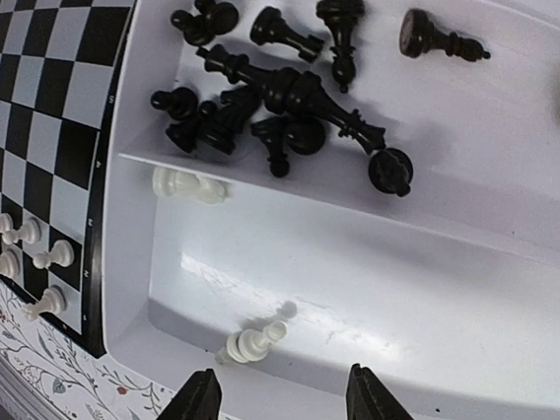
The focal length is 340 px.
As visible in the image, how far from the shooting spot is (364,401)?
0.08 metres

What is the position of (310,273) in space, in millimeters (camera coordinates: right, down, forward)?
(13, 28, 145)

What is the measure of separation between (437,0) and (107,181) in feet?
0.47

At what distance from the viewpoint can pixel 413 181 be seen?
0.414 feet

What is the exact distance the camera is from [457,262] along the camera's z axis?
0.13 m

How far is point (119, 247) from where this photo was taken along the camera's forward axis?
5.54 inches

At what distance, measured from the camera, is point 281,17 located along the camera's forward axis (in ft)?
0.42

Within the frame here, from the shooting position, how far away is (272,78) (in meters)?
0.12

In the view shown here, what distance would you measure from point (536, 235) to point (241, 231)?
132mm

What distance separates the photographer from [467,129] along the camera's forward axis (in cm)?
11.7

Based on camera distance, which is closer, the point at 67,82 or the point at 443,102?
the point at 443,102

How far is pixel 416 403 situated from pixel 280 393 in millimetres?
70

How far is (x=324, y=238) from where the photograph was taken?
5.53 inches

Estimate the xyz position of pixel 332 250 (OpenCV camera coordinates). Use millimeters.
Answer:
(22, 17, 140)

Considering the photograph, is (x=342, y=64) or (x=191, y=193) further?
(x=191, y=193)

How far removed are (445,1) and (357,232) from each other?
9.6cm

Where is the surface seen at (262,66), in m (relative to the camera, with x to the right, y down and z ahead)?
(-0.007, -0.061, 0.133)

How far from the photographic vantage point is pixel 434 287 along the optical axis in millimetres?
131

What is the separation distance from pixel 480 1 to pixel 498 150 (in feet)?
0.20

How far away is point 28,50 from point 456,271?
268mm
